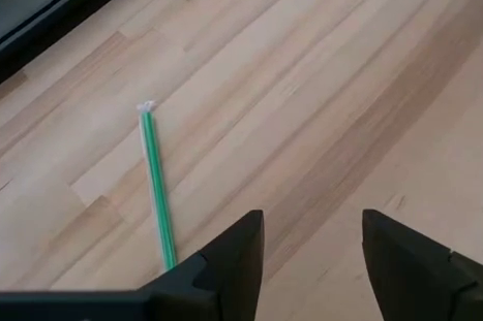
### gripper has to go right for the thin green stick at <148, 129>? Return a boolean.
False

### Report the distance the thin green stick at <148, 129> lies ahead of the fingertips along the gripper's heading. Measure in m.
0.122 meters more.

